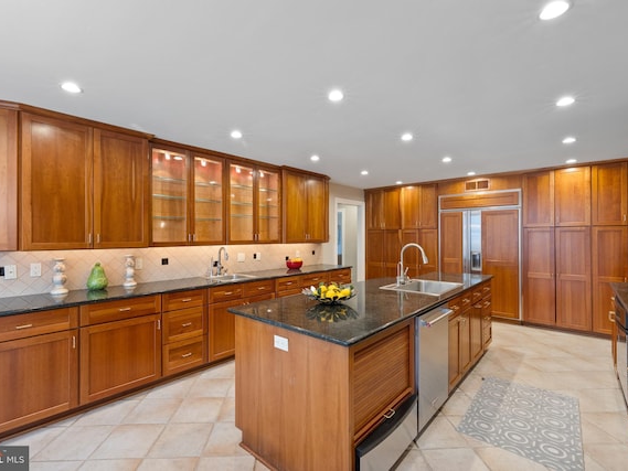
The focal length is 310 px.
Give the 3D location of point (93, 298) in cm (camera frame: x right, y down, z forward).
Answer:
(-180, 51, 250)

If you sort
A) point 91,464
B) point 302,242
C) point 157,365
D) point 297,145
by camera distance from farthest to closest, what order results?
1. point 302,242
2. point 297,145
3. point 157,365
4. point 91,464

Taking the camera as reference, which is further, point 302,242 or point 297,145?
point 302,242

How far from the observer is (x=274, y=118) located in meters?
2.72

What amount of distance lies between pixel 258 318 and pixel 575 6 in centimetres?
221

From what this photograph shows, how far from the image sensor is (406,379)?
6.88 ft

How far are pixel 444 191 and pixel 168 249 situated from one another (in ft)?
15.0

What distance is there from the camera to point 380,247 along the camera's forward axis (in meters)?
6.45

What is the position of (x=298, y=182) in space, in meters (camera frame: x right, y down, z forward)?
(-0.24, -0.82, 4.83)

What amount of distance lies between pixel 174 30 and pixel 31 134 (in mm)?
1772

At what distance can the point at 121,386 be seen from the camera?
2621 mm

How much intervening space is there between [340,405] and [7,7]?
2.41 metres

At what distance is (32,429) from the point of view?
2.23m

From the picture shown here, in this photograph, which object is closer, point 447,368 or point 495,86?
point 495,86

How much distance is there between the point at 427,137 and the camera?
10.7 feet

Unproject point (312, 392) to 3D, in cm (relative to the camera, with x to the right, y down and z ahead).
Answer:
(-1, 85, 168)

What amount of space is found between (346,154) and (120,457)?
3.55m

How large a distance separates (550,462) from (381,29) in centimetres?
275

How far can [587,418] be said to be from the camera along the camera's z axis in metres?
2.48

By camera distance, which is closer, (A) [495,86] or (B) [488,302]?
(A) [495,86]

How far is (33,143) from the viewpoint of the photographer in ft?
7.90

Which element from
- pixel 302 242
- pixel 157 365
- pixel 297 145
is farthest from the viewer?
pixel 302 242

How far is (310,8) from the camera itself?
4.59 ft
